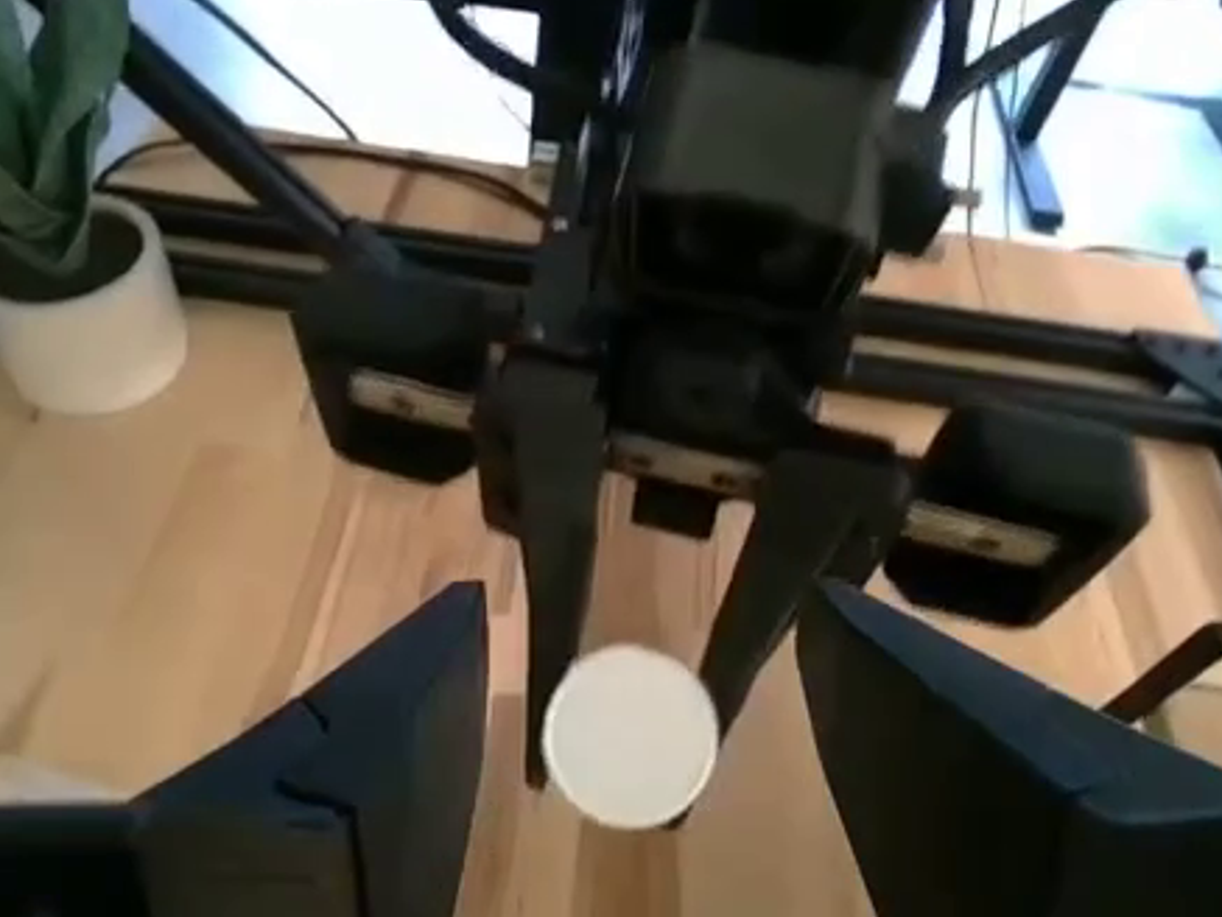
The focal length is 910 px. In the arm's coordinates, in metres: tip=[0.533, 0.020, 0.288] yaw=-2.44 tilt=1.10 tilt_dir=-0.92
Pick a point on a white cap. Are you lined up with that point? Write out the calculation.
White cap: at (630, 736)
Spot straight below the gripper: (622, 728)
Error right in the picture ~ 0.001 m
Error up in the picture ~ 0.000 m
Picture right, in the arm's axes = (cos(yaw), sin(yaw)) = (cos(-2.44), sin(-2.44)) = (-0.764, -0.645)
Picture up, in the arm's axes = (-sin(yaw), cos(yaw)) = (0.645, -0.764)
Move = error right * picture right + error up * picture up = 0.001 * (-0.764, -0.645) + 0.000 * (0.645, -0.764) = (-0.001, -0.001) m
Target = tip + move = (0.533, 0.020) + (-0.001, -0.001) = (0.532, 0.019) m
Length of the move = sqrt((-0.001)**2 + (-0.001)**2) = 0.001 m
Lined up (within 0.02 m)? 0.001 < 0.02, so yes
